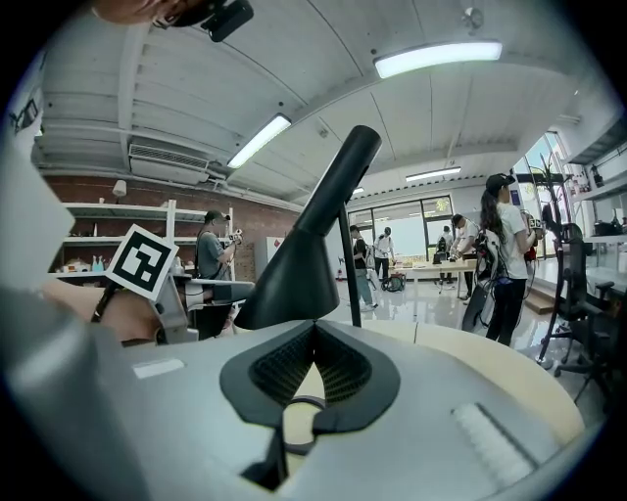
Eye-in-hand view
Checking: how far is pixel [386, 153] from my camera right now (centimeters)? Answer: 214.5 cm
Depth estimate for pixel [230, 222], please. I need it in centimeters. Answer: 212.7 cm
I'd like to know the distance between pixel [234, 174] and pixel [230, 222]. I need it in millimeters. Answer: 871 mm
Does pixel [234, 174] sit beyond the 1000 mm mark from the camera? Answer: Yep
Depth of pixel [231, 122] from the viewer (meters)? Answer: 1.310 m
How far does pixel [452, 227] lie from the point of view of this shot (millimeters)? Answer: 3101 mm
